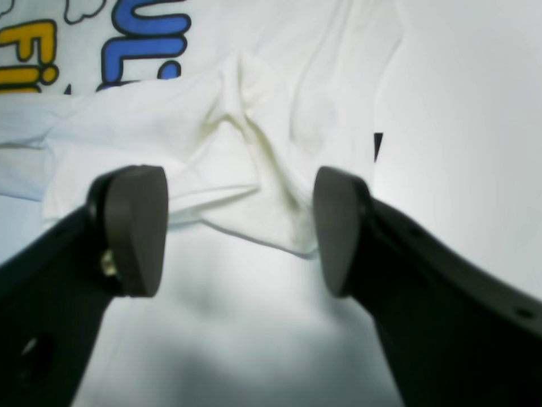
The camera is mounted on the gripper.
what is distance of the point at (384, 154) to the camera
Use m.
Its depth is about 0.191 m.
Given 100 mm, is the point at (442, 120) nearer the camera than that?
no
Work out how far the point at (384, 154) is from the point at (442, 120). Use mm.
Close to 36 mm.
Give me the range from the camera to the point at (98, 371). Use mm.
The point at (98, 371) sits about 202 mm away.
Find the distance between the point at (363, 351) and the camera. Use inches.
Maybe 7.1 in.
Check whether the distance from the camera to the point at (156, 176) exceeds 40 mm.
yes
